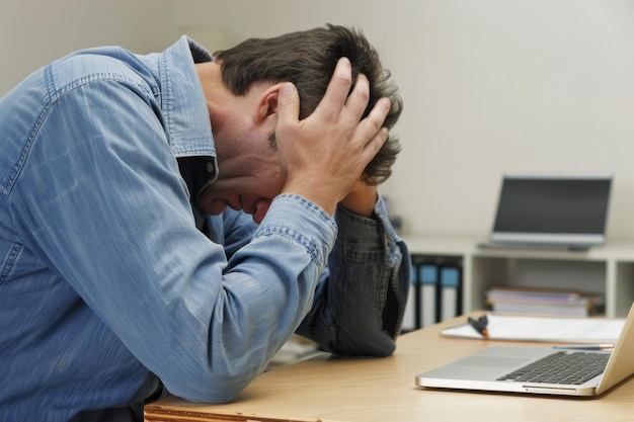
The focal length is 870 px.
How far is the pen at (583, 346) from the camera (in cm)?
136.2
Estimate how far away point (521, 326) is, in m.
1.568
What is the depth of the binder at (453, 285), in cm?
310.9
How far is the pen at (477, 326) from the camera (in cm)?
154.1
